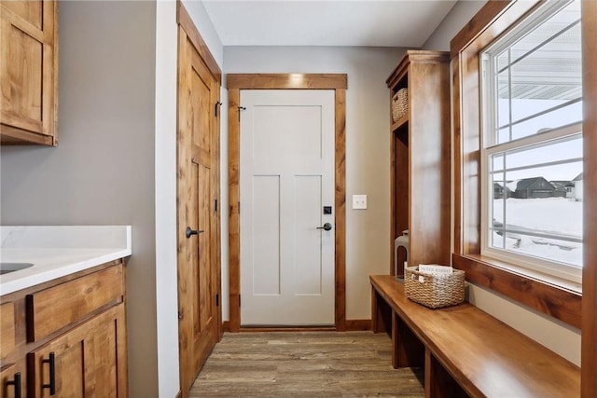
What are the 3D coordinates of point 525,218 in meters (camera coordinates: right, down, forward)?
(1.16, 0.10, 1.54)

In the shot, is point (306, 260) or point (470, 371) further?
point (306, 260)

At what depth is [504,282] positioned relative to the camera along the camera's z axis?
1491 millimetres

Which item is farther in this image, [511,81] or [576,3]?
[511,81]

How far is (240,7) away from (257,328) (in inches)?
98.6

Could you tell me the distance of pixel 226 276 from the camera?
8.52 ft

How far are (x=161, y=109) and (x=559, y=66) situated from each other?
6.10 feet

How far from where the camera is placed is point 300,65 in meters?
2.61

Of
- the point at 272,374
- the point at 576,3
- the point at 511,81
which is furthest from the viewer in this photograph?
the point at 272,374

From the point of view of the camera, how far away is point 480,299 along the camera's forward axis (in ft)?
5.59

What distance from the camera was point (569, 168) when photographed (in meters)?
1.31

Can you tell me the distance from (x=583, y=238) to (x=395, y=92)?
1.99 metres

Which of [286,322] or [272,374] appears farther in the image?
[286,322]

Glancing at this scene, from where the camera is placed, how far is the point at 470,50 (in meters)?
1.85

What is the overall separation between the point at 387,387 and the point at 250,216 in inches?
62.7

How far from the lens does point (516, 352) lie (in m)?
1.22

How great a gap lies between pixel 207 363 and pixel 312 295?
0.98 metres

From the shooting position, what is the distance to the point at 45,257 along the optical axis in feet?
3.87

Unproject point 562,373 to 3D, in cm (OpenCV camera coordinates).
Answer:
(95, 63, 108)

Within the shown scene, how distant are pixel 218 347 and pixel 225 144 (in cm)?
164

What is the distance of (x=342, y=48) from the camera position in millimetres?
2609

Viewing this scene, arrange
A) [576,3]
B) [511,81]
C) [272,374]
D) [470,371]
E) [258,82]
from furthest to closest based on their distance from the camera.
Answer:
[258,82] > [272,374] > [511,81] > [576,3] > [470,371]

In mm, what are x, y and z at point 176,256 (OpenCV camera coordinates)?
(-649, 308, 1599)
